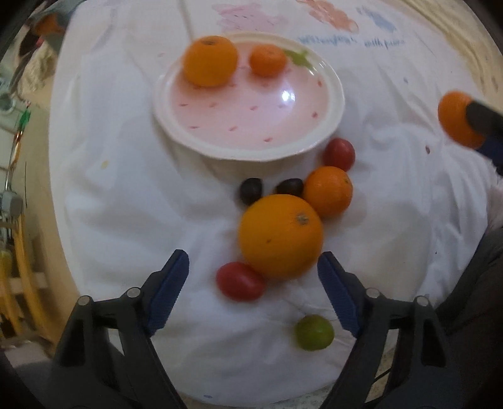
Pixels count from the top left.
The big orange near column 280, row 229 or the pink strawberry-pattern plate, farther from camera? Format: JSON Answer: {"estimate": "pink strawberry-pattern plate"}
Tell me how wide the big orange near column 280, row 229 is. Give it in cm. A rough figure will do. Format: JSON Answer: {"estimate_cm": 6}
What's the camera depth reading for the smaller orange near column 329, row 186, in cm? A rough figure will do. Format: JSON Answer: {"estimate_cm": 14}
